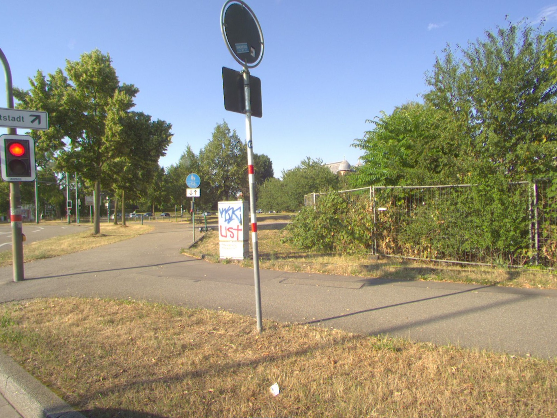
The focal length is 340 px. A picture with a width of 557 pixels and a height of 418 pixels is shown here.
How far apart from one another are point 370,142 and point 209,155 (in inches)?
837

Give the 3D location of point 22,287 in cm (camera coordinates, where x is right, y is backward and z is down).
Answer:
(-531, -683, 156)

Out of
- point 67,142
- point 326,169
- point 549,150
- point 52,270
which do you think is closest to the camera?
point 549,150

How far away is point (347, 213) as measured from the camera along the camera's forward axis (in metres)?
11.0

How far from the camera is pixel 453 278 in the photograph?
249 inches

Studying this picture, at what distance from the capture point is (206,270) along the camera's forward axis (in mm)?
7844

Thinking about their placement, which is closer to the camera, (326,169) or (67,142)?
(67,142)

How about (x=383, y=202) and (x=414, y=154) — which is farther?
(x=383, y=202)

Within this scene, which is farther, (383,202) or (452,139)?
(383,202)

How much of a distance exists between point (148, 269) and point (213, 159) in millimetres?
21925

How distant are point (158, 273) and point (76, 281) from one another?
1.69m

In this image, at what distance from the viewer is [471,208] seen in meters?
8.06

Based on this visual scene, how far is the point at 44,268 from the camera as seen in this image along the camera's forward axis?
898cm

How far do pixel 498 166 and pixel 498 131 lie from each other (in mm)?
788

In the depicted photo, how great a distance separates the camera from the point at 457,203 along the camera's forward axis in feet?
27.8

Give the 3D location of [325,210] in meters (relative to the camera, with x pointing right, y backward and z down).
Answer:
(1.50, -11.14, 0.06)

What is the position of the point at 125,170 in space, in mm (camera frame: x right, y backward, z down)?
(-11545, -25276, -2802)

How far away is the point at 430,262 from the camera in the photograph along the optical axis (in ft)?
29.7

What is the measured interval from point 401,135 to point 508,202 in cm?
355

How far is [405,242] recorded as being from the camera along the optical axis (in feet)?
30.3

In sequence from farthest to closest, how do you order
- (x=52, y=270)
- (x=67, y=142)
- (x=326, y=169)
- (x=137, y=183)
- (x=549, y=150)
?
(x=326, y=169), (x=137, y=183), (x=67, y=142), (x=52, y=270), (x=549, y=150)

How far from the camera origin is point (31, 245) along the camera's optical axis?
14.0 meters

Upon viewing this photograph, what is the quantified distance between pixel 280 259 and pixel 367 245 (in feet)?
8.28
